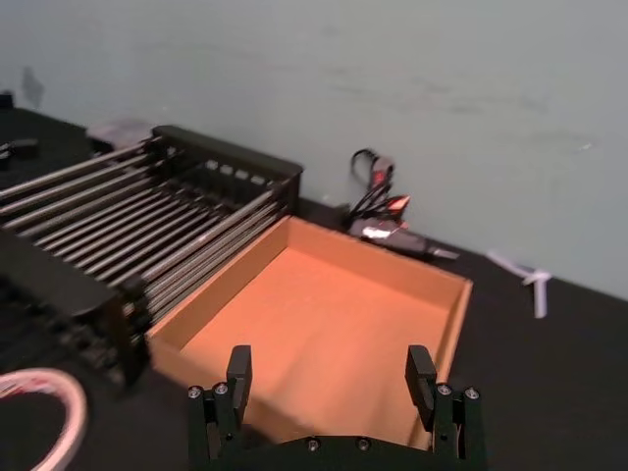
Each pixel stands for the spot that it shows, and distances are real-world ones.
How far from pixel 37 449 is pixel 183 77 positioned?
48.7 centimetres

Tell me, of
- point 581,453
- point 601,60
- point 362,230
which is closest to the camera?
point 581,453

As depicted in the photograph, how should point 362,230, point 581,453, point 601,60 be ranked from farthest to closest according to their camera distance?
point 362,230 → point 601,60 → point 581,453

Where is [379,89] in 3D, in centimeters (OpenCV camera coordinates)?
(7.0, -16.9, 42.9)

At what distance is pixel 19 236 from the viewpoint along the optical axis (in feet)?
0.921

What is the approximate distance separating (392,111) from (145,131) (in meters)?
0.374

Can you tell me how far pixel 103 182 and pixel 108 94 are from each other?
283 millimetres

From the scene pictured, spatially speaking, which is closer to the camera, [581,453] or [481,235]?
[581,453]

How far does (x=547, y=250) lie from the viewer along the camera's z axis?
428 millimetres

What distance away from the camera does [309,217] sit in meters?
0.510

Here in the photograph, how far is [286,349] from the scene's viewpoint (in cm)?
32.5

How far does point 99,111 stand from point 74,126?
77mm

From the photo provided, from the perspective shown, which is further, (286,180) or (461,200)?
(461,200)

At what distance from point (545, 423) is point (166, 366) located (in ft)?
0.944

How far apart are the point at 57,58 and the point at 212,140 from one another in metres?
0.434

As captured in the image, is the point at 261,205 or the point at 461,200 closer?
the point at 261,205

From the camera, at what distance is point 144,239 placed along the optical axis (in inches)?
16.24

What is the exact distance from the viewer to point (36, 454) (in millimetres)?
241

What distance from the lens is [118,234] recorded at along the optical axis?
41.8 cm

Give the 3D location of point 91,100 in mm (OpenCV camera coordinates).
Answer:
(-399, -250, 680)

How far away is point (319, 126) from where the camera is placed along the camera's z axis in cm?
48.8

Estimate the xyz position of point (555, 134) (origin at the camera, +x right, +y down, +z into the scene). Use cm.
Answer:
(23.2, -10.3, 37.0)

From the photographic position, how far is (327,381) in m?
0.303
